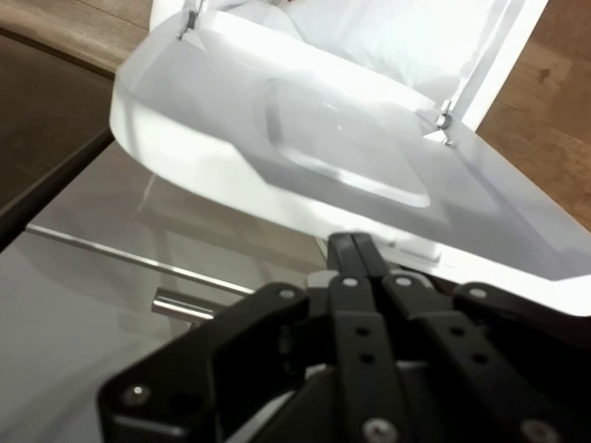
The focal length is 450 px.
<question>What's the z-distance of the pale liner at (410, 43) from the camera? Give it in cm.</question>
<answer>roughly 48.1 centimeters</answer>
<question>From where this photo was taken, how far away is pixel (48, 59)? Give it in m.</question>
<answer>roughly 0.742 meters</answer>
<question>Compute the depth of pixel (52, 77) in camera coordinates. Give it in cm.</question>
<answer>roughly 64.8 centimeters</answer>
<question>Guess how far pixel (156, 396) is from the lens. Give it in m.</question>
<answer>roughly 0.084 meters</answer>
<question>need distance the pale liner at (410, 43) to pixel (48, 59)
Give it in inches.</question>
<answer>roughly 23.7 inches</answer>
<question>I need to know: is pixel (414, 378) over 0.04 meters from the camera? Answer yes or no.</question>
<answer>yes</answer>
